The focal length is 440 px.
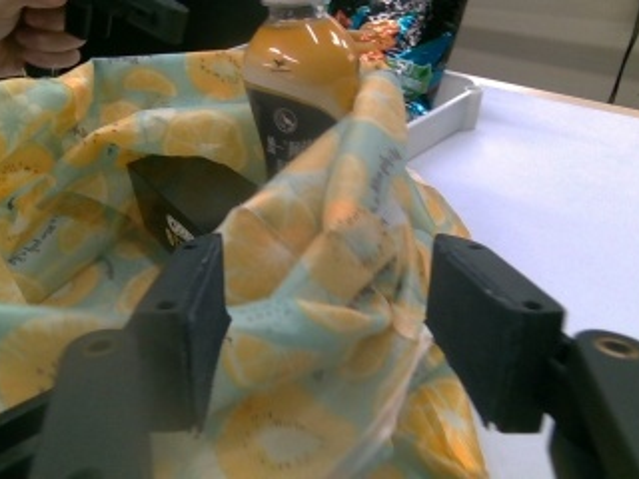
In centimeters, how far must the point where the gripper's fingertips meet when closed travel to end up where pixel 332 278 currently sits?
3.3

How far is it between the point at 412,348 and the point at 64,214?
0.22 metres

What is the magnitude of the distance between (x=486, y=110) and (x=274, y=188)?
359mm

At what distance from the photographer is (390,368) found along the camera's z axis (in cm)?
15.3

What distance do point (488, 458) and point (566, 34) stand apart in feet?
4.79

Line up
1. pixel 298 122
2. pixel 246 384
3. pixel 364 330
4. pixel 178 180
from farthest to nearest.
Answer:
pixel 178 180, pixel 298 122, pixel 364 330, pixel 246 384

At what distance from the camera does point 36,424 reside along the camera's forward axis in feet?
0.20

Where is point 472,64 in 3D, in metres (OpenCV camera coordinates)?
(0.514, -0.592, 1.504)

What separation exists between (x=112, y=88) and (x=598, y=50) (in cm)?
143.2

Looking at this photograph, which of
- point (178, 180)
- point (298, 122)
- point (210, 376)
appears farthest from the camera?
point (178, 180)

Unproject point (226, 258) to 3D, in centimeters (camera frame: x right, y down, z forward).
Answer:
(-3.1, 0.6, 14.1)

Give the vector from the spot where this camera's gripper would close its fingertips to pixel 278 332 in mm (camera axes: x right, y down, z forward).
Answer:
(-13, 22, 17)

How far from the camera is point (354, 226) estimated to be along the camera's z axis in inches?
5.85

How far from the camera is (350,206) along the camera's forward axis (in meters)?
0.15

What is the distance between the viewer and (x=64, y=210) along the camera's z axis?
0.26 meters

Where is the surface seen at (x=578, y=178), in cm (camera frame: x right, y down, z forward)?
(19.5, -4.6, 34.1)

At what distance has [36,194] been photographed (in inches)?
9.32

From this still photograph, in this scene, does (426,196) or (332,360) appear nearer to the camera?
(332,360)

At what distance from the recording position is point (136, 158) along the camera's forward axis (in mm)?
259

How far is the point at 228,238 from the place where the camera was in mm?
141

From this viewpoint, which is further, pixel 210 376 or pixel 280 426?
pixel 280 426

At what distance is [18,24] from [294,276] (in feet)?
1.06

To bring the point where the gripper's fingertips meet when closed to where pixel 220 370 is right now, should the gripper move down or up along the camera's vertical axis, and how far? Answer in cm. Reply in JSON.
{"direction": "down", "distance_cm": 3.1}

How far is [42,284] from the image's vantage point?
254 mm

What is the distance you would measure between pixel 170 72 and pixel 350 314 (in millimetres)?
213

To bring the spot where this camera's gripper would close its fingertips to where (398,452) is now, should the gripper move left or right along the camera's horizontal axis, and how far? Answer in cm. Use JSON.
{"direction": "right", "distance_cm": 2.8}

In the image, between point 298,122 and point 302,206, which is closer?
point 302,206
